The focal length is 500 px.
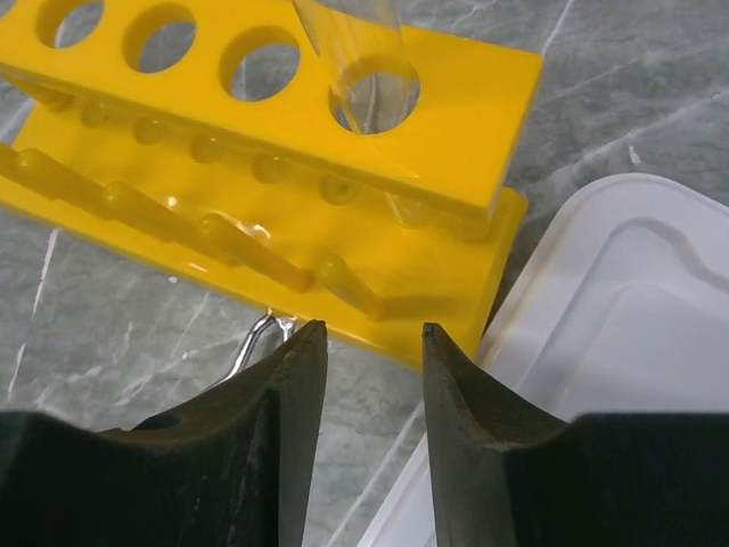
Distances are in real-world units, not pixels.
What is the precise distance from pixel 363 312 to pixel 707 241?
0.13 metres

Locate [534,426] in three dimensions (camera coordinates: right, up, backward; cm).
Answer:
(2.6, -2.3, -7.2)

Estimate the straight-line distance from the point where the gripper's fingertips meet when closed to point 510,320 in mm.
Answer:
62

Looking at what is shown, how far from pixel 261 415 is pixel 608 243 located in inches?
5.93

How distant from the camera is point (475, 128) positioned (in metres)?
0.10

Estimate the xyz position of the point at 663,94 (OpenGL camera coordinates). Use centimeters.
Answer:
(12.4, 7.4, -19.6)

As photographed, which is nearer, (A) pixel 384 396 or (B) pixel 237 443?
(B) pixel 237 443

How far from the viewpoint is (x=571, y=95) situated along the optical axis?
0.20 m

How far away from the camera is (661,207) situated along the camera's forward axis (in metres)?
0.17

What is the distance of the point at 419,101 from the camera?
10.9cm

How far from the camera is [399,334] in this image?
17.6 cm

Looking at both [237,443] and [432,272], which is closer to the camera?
[237,443]

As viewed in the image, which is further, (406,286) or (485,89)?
(406,286)

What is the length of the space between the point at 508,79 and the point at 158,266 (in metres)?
0.16

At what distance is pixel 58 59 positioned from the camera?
0.455ft

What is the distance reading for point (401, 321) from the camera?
0.18 m

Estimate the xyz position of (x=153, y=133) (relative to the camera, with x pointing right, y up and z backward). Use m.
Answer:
(-0.093, 0.061, -0.222)

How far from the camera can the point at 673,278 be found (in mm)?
175

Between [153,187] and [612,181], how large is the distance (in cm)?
18.8

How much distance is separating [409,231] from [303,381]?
0.273 feet

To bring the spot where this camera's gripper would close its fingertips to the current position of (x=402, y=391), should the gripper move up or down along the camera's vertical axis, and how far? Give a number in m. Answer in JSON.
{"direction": "down", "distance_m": 0.030}

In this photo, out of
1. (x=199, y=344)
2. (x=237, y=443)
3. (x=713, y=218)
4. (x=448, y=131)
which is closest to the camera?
(x=237, y=443)

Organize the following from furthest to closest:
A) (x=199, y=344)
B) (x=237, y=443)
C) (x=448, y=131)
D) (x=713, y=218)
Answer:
(x=199, y=344) > (x=713, y=218) > (x=448, y=131) > (x=237, y=443)

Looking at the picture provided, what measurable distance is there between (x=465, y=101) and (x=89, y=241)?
0.19 m

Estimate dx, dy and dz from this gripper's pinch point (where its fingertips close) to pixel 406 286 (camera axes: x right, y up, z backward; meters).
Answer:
(0.013, 0.013, -0.028)

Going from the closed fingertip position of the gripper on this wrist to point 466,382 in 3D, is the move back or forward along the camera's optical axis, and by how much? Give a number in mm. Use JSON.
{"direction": "back", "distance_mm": 55}

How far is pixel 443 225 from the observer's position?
0.18 m
